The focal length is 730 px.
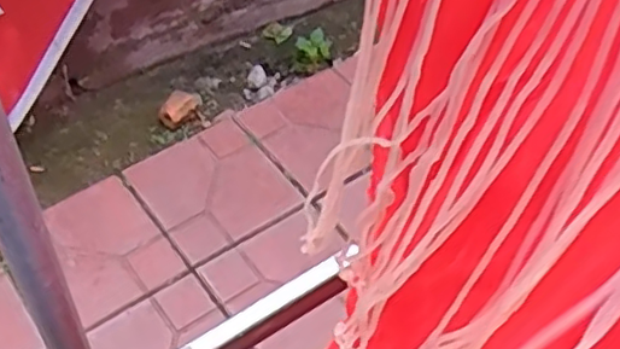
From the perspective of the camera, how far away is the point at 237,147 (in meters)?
1.672

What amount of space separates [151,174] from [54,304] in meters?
1.233

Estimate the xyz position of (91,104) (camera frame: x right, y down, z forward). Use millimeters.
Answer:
(-530, -170, 1703)

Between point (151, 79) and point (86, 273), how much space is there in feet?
1.924

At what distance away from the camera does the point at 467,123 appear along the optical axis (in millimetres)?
234

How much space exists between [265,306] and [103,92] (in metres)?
1.245

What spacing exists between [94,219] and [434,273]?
1375 mm

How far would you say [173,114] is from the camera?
5.557 feet

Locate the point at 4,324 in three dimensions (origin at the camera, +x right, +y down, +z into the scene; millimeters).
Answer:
(-584, 287, 1318)

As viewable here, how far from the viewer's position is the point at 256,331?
0.618 metres

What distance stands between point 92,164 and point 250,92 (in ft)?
1.455

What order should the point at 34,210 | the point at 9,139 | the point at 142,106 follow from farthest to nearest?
the point at 142,106
the point at 34,210
the point at 9,139

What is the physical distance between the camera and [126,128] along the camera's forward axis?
66.29 inches

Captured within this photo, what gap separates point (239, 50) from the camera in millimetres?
1913

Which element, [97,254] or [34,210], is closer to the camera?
[34,210]

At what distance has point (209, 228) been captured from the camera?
1.515 meters

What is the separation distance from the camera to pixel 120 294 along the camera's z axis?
1.382 m

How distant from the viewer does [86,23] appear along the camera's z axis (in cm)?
159.9

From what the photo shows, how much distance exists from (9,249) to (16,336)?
3.487 ft

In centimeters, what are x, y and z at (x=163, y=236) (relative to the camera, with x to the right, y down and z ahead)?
(-30.8, 12.9, 149.4)

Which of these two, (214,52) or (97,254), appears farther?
(214,52)

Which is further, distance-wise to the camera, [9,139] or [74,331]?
[74,331]

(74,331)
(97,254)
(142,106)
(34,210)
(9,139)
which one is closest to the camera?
(9,139)
